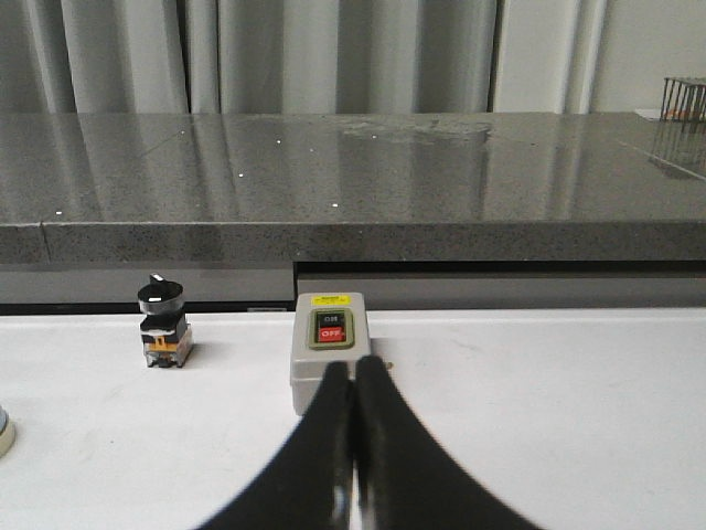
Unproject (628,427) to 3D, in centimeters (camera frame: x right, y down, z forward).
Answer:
(19.7, 12.4, 38.8)

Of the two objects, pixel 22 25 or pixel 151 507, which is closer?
pixel 151 507

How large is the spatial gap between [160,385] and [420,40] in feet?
2.82

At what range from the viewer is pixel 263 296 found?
0.55 metres

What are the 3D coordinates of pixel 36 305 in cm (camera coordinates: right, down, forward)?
(-30.9, 5.2, 54.2)

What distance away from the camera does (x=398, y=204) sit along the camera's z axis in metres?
0.55

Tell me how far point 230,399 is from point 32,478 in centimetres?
13.3

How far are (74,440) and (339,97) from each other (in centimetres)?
85.7

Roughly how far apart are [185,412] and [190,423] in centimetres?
1.3

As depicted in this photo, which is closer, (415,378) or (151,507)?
(151,507)

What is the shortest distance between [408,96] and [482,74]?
0.15 metres

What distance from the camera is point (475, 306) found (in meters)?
0.55

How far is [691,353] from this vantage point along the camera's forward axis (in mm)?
474

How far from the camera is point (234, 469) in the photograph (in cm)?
35.2

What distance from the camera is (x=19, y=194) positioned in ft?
1.92

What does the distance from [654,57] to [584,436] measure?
0.94 m

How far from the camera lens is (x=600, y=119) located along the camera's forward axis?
1009mm

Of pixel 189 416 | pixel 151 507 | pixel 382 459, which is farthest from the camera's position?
pixel 189 416

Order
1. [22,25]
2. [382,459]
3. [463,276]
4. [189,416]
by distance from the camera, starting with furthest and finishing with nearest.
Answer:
[22,25] > [463,276] > [189,416] > [382,459]

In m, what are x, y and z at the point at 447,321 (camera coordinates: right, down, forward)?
(0.094, 0.067, 0.520)

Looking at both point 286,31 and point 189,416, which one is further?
point 286,31

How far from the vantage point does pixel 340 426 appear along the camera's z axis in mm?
85

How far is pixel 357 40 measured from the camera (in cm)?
107.9
